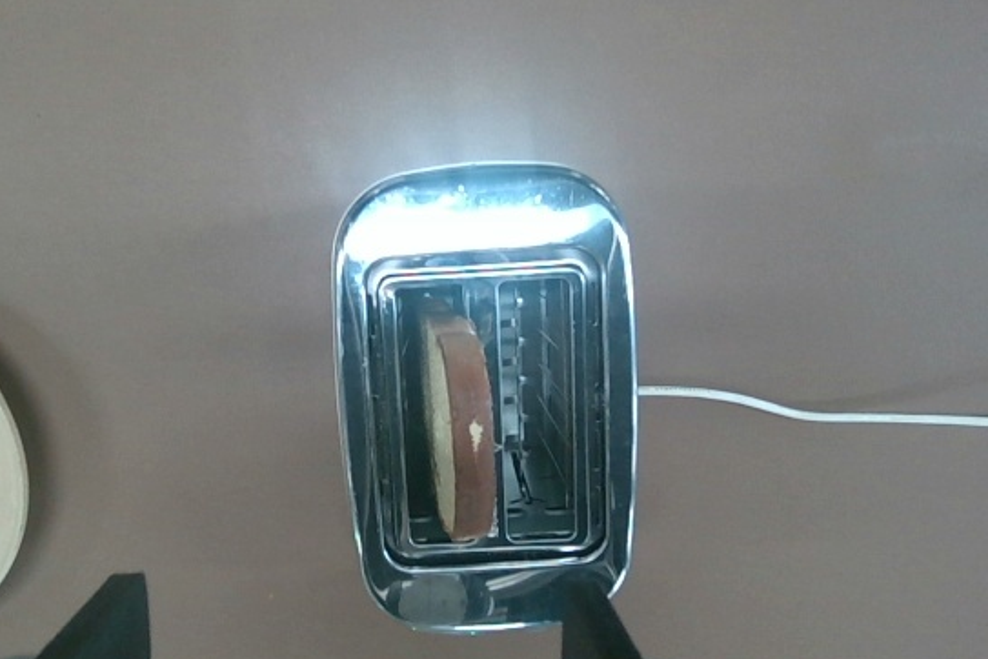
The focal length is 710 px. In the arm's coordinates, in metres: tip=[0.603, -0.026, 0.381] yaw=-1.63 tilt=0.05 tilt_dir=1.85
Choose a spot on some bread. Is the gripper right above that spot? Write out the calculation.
Bread: pixel (459, 426)
Spot straight below the gripper: (405, 399)
Error right in the picture ≈ 0.026 m
Error up in the picture ≈ 0.001 m
Picture right, in the arm's axes = (cos(yaw), sin(yaw)) = (cos(-1.63), sin(-1.63)) = (-0.059, -0.998)
Picture up, in the arm's axes = (-sin(yaw), cos(yaw)) = (0.998, -0.059)
Move = error right * picture right + error up * picture up = 0.026 * (-0.059, -0.998) + 0.001 * (0.998, -0.059) = (-0.001, -0.026) m
Goal = tip + move = (0.603, -0.026) + (-0.001, -0.026) = (0.602, -0.052) m
Length of the move = sqrt((-0.001)^2 + (-0.026)^2) = 0.026 m
Lined up (within 0.02 m)? 0.026 >= 0.02, so no
